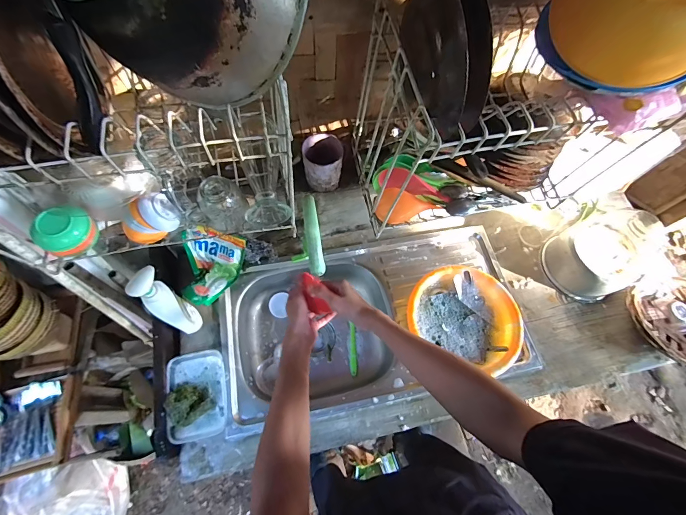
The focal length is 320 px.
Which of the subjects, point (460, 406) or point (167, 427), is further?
point (167, 427)

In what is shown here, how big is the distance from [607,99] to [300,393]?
589mm

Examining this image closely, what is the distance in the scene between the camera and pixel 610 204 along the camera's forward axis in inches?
39.95

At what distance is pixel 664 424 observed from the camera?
60.35 inches

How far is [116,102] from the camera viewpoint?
435 mm

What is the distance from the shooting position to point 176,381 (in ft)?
2.36

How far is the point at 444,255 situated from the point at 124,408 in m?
1.18

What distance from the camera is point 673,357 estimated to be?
0.77 metres

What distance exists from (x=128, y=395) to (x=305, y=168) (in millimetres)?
1055

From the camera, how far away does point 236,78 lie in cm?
32.7

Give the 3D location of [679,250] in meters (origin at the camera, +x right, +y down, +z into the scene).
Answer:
(1.957, -0.040, 1.885)

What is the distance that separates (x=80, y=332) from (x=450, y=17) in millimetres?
1236

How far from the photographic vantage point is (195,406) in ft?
2.27

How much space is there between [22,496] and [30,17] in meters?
1.66

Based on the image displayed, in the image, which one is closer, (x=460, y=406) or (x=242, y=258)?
(x=460, y=406)

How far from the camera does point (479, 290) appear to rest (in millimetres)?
793

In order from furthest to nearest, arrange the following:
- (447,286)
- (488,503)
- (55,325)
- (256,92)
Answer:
1. (55,325)
2. (447,286)
3. (488,503)
4. (256,92)

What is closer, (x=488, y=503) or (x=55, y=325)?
(x=488, y=503)

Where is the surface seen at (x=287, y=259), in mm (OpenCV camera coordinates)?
(-147, 6, 858)

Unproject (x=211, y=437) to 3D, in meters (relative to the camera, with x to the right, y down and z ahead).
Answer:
(-0.280, 0.383, 0.691)

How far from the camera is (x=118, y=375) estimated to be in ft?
3.75

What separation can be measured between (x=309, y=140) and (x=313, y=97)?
0.09 m

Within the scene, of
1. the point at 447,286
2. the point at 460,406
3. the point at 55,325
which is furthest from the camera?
the point at 55,325
